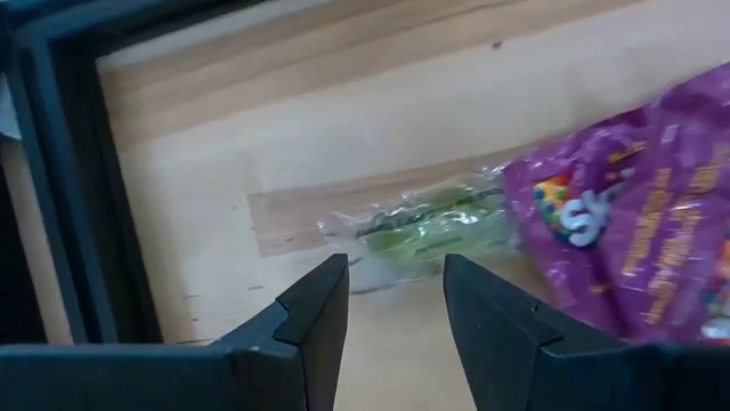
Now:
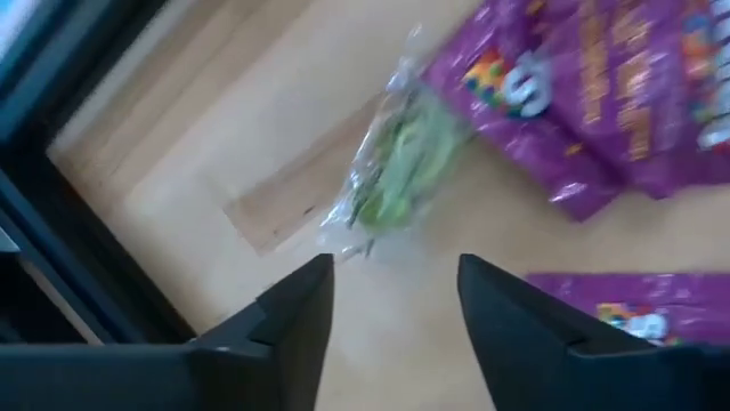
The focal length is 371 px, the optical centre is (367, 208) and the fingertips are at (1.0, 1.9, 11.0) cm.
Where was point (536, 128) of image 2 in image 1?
[574, 258]
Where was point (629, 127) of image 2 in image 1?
[651, 292]
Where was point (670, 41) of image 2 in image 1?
[711, 239]
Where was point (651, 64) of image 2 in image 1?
[690, 250]
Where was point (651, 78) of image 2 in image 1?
[685, 261]
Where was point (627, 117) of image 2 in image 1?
[654, 283]
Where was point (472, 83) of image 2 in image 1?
[538, 195]
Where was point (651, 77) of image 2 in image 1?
[685, 260]
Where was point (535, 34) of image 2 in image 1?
[606, 180]
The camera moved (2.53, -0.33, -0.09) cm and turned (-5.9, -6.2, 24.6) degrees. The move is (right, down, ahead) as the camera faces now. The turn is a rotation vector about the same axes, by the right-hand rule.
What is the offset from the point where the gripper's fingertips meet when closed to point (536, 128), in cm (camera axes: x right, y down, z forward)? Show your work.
Match in image 1: (574, 258)
Lens distortion: small
Corrected for the turn = (574, 258) rotated by (5.9, 6.2, -24.6) degrees = (624, 117)
Parallax in x = 624 - 536 = 88 px
Pixels from centre = 624 - 367 = 257 px
Depth = (focal length · move right - pixels from centre · move ahead) / parallax = (371 · 2.53 - 257 · (-0.09)) / 88 = (938.63 - (-23.13)) / 88 = 961.76 / 88 = 10.9 cm
Right of the camera = (x - centre x) · depth / focal length = (536 - 367) · 10.9 / 371 = 5.0 cm
Down from the camera = (y - centre y) · depth / focal length = (128 - 208) · 10.9 / 371 = -2.4 cm
From the fingertips = (right, down, depth) - fingertips = (5.0, -2.4, 10.9) - (1.0, 1.9, 11.0) = (4.0, -4.3, -0.1) cm
Between the fingers? no
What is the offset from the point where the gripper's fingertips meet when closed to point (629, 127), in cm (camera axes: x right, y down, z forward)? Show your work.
Match in image 1: (651, 292)
Lens distortion: small
Corrected for the turn = (651, 292) rotated by (5.9, 6.2, -24.6) degrees = (722, 114)
Parallax in x = 722 - 629 = 93 px
Pixels from centre = 722 - 367 = 355 px
Depth = (focal length · move right - pixels from centre · move ahead) / parallax = (371 · 2.53 - 355 · (-0.09)) / 93 = (938.63 - (-31.95)) / 93 = 970.58 / 93 = 10.4 cm
Right of the camera = (x - centre x) · depth / focal length = (629 - 367) · 10.4 / 371 = 7.3 cm
Down from the camera = (y - centre y) · depth / focal length = (127 - 208) · 10.4 / 371 = -2.3 cm
From the fingertips = (right, down, depth) - fingertips = (7.3, -2.3, 10.4) - (1.0, 1.9, 11.0) = (6.3, -4.2, -0.6) cm
Between the fingers? no
